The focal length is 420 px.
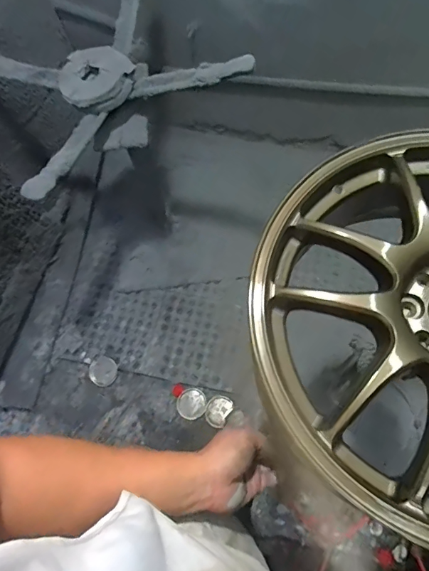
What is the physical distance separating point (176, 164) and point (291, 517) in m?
1.436

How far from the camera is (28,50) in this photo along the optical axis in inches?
53.73

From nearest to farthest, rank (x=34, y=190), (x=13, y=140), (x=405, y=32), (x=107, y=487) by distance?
(x=107, y=487) < (x=34, y=190) < (x=13, y=140) < (x=405, y=32)

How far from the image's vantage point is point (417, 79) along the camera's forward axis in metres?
1.620

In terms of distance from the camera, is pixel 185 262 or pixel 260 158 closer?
pixel 185 262

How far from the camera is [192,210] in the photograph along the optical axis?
1.674m

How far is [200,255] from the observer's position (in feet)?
5.317

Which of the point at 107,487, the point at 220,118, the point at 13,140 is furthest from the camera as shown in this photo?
the point at 220,118

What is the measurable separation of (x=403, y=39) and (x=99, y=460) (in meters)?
1.753

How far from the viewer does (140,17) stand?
1338mm

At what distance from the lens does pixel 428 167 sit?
534 mm

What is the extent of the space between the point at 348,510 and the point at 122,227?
1272 millimetres

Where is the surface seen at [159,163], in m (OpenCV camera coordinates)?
(-0.243, -0.542, 1.845)

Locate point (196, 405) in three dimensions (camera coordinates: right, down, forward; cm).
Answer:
(-6.1, 40.4, 143.9)

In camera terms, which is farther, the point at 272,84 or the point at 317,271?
the point at 272,84

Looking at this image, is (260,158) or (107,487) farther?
(260,158)

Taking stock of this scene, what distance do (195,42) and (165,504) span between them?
57.05 inches

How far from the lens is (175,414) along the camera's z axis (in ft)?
4.750

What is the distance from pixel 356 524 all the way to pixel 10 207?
4.662 ft

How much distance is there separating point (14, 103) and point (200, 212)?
72.0 cm

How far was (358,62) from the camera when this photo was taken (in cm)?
158.0

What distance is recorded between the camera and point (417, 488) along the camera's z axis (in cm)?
39.0

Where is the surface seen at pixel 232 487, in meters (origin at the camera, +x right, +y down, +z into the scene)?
(0.023, 0.238, 0.506)
